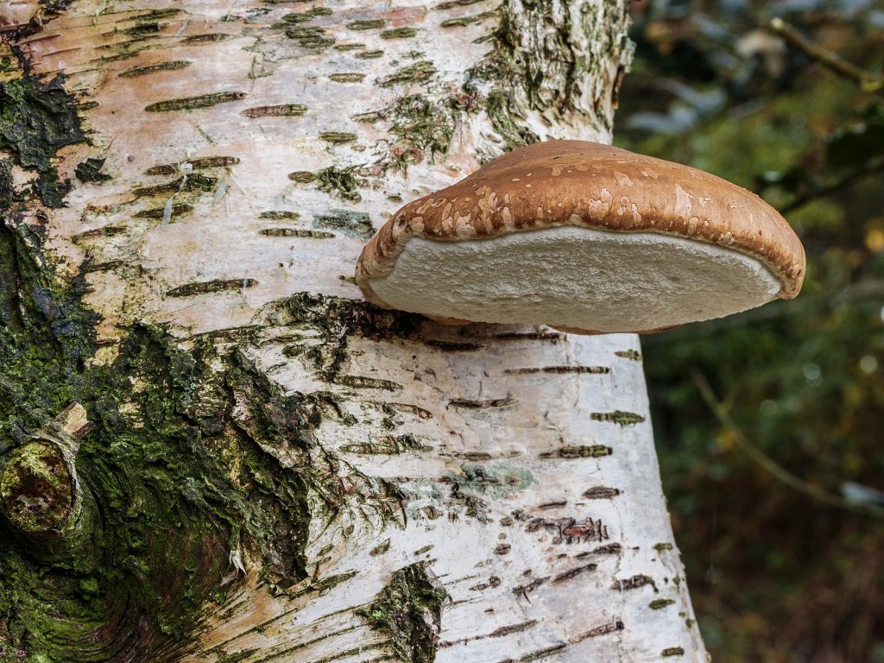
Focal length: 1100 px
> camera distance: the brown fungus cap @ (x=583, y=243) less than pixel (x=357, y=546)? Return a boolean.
True
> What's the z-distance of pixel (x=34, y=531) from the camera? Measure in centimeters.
About 42.6 centimeters.
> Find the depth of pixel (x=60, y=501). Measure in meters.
About 0.429 meters.
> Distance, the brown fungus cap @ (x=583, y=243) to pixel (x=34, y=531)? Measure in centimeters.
About 23.9 centimeters.
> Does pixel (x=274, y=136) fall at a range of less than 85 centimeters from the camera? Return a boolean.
True
